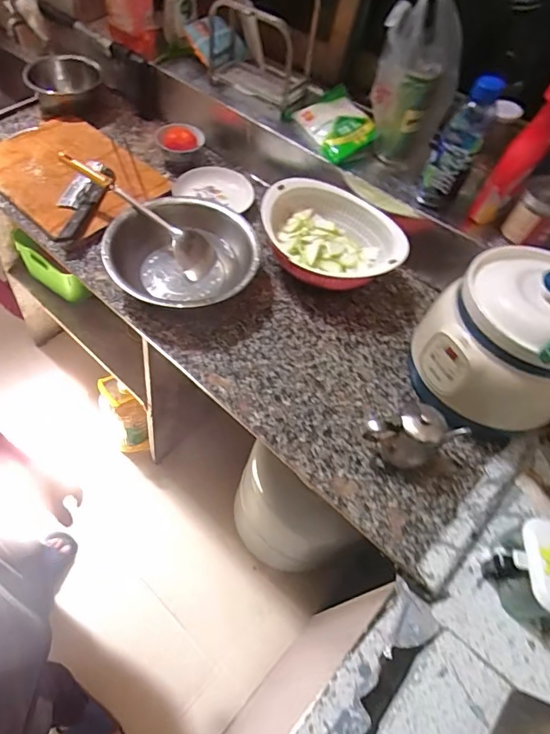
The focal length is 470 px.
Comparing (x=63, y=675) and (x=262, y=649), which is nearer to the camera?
(x=63, y=675)

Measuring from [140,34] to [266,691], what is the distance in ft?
5.271

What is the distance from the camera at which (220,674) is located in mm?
1172

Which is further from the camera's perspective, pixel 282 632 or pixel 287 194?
pixel 282 632

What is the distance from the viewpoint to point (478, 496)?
749 millimetres

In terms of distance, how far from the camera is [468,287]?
75.2 cm

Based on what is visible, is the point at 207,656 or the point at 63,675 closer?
the point at 63,675

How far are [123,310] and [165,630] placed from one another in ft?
3.033

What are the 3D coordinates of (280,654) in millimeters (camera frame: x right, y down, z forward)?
(6, 731, 1201)

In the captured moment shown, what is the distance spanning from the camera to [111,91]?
114.5 centimetres

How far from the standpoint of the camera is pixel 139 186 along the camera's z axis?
1001mm

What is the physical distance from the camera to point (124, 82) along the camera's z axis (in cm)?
112.6

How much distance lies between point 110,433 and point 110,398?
0.327m

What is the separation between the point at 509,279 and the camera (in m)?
0.724

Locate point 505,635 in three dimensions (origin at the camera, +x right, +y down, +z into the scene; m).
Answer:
(0.292, 0.351, 0.667)

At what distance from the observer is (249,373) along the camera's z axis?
80.1 centimetres

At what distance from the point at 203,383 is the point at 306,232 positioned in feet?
1.183

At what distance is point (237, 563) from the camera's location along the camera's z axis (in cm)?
135.0

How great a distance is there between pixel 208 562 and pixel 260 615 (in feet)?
0.661

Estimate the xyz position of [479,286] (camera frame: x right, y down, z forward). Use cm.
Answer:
(28.8, -11.6, 74.3)

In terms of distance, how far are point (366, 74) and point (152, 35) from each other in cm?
50.4

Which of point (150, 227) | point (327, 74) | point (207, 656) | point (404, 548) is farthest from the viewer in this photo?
point (207, 656)

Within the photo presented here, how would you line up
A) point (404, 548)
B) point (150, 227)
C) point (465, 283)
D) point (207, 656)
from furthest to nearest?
point (207, 656)
point (150, 227)
point (465, 283)
point (404, 548)
